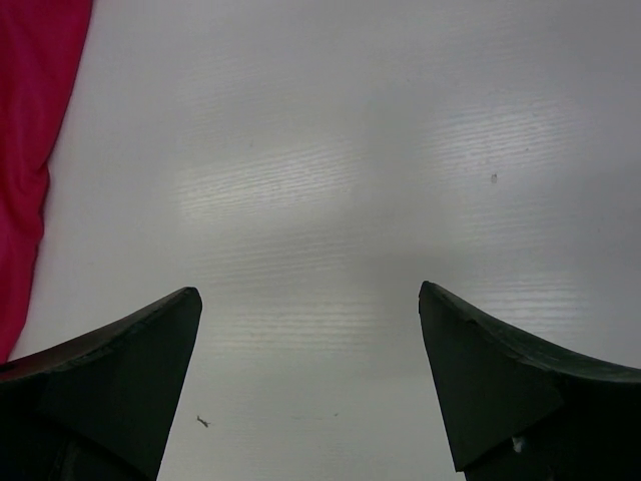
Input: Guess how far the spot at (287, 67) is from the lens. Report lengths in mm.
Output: 272mm.
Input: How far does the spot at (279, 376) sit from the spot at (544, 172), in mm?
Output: 231mm.
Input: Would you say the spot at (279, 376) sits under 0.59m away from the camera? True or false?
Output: True.
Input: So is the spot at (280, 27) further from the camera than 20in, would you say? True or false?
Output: False.
